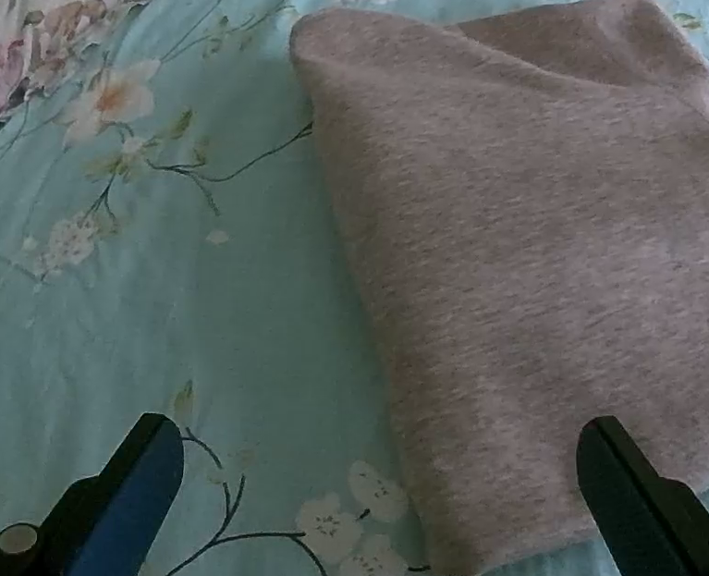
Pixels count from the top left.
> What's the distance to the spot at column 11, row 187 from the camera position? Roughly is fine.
That's 15 in.
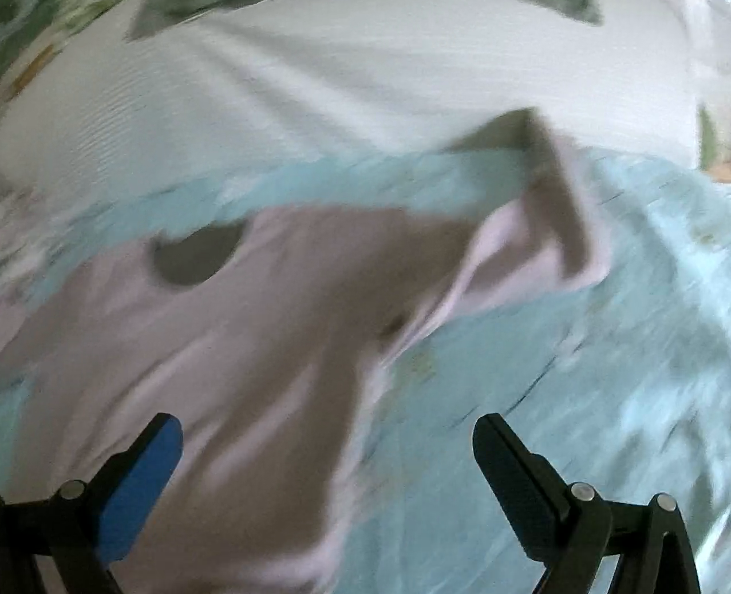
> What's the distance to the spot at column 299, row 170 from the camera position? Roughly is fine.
That's 19 in.
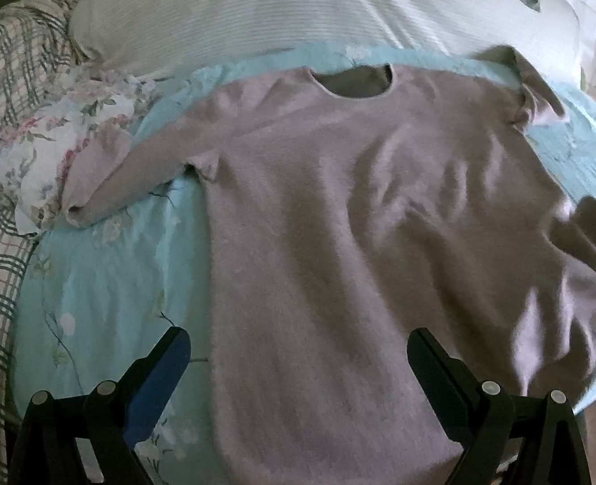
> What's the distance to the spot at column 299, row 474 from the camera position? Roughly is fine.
That's 6 in.
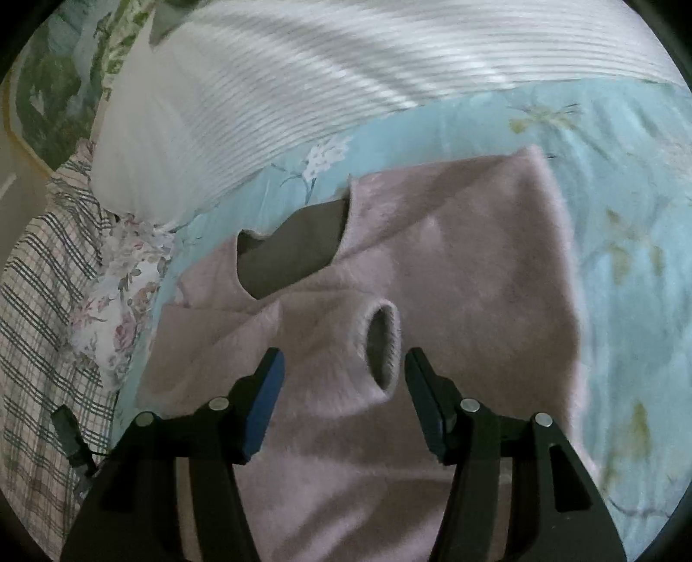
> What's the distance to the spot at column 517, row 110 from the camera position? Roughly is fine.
That's 7 in.
